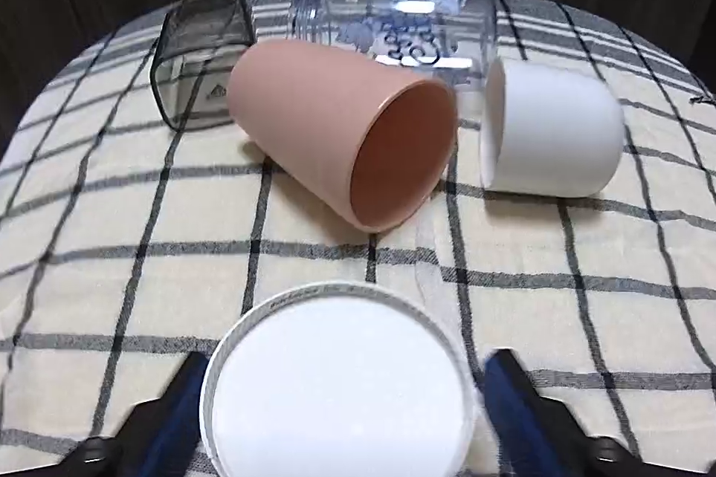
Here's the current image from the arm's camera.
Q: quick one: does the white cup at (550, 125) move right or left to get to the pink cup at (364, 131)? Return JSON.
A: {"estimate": "left"}
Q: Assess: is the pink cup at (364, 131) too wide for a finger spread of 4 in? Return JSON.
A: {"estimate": false}
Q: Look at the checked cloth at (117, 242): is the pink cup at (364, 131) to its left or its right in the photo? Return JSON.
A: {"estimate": "right"}
